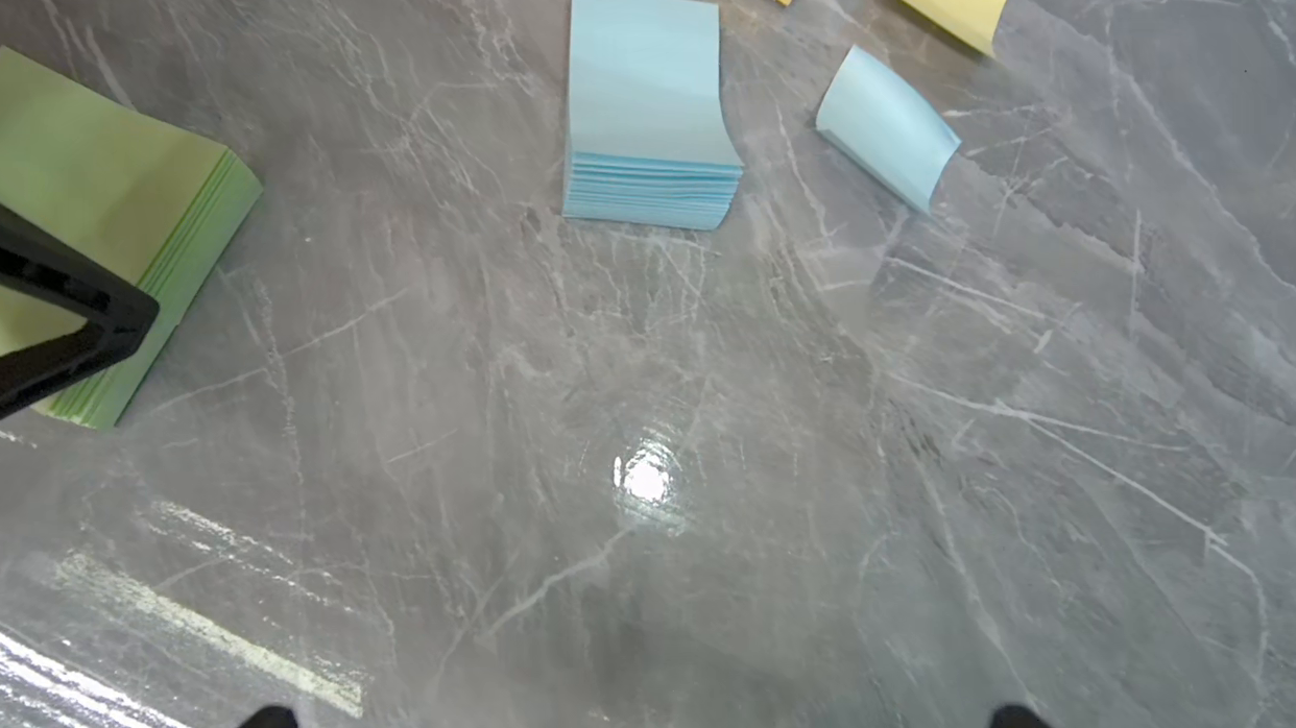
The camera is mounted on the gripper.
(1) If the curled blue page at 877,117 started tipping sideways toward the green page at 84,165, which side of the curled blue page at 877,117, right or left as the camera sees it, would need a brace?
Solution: Left
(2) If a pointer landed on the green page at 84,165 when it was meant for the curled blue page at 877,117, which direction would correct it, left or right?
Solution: Right
